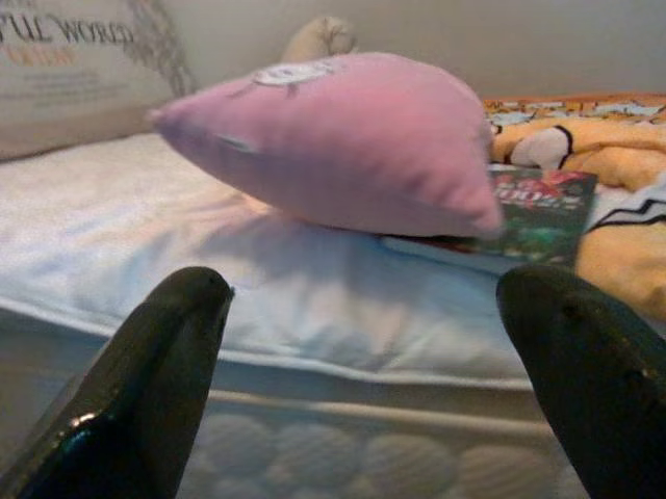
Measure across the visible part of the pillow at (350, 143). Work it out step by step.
Physical size ≈ 24.8 cm
Edges: (167, 141), (488, 145)
Size in pixels = sqrt((488 - 167)^2 + (145 - 141)^2) = 321 px
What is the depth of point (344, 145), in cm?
27.9
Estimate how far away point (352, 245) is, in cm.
35.8
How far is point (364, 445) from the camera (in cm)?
31.6
